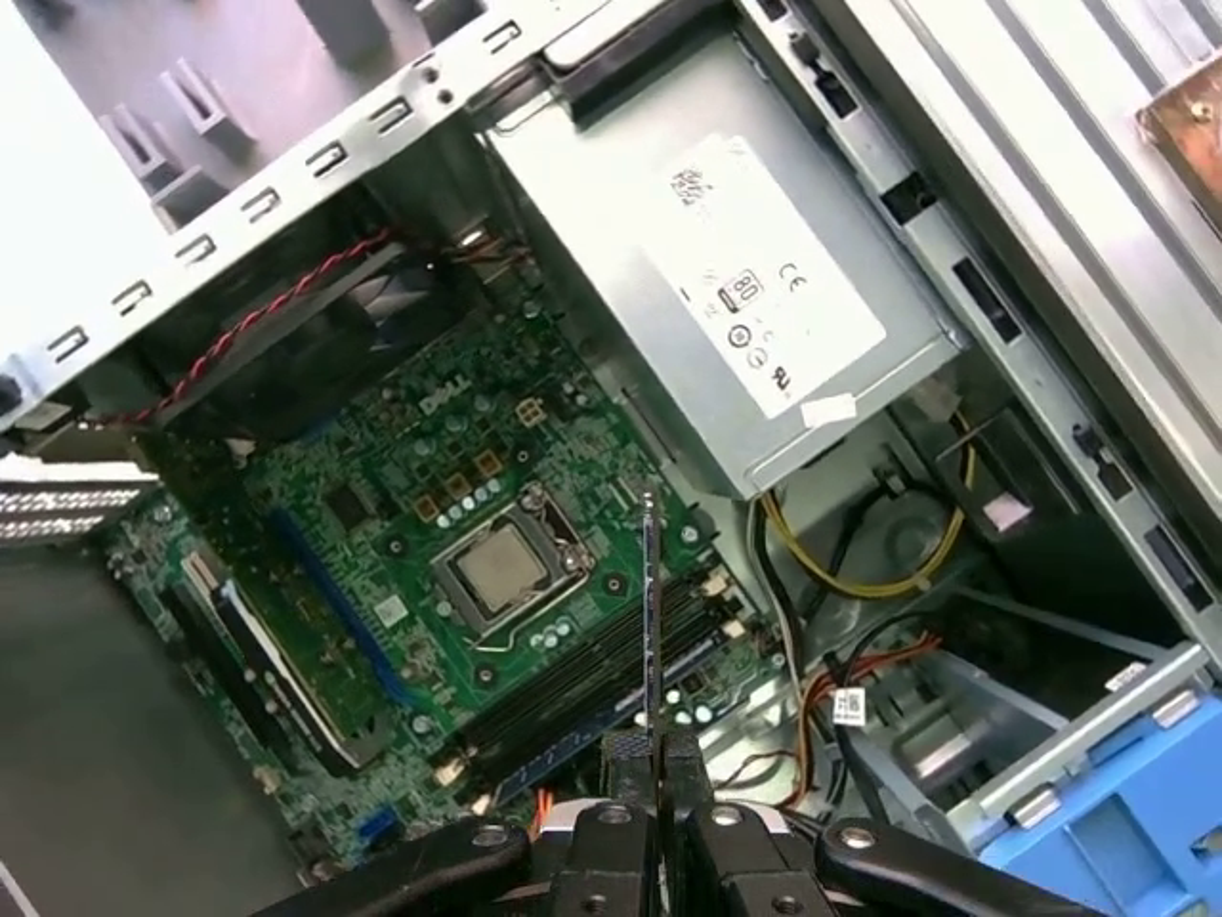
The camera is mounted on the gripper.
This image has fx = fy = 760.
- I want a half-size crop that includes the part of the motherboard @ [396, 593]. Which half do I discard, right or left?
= right
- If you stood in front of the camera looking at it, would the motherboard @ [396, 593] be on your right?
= yes
